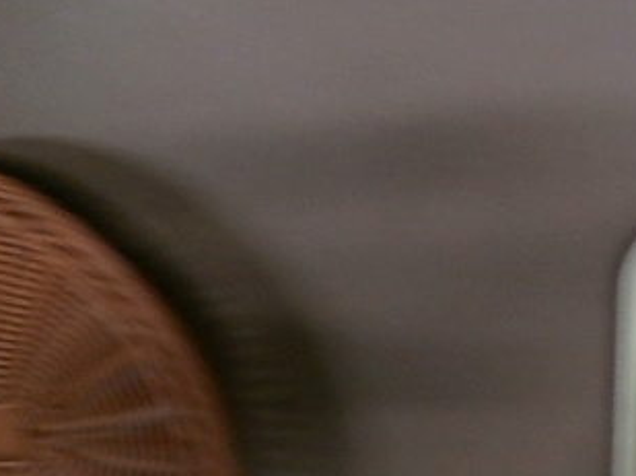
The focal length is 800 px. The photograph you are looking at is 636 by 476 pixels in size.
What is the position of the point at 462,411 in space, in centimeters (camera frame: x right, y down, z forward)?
(6.4, 7.7, 34.6)

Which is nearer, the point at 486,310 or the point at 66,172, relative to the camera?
the point at 486,310

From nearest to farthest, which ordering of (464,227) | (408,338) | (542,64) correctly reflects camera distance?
(542,64) → (464,227) → (408,338)

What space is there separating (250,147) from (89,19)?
0.288 ft

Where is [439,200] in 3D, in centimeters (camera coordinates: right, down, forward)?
(5.0, -1.5, 32.5)

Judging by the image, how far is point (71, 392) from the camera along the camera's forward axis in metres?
0.41

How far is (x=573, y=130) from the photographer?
0.975 feet

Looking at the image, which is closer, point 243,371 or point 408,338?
point 408,338

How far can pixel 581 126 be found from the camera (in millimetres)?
296

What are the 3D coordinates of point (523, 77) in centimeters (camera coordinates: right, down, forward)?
(7.8, -6.1, 30.0)

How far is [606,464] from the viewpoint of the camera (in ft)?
1.07

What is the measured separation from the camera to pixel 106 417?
402 mm

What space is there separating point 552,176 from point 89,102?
0.676ft

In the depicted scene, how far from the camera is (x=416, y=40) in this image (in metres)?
0.31

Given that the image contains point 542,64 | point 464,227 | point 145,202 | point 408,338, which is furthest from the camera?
point 145,202

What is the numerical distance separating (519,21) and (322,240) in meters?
0.12

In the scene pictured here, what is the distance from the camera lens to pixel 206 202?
36.6 centimetres

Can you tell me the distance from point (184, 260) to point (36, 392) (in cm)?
10.8

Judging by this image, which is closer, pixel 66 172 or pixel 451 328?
pixel 451 328

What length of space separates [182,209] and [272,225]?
0.04 m

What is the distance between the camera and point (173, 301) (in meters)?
0.39

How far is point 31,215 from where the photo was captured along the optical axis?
337mm

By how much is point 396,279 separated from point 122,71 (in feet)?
0.49
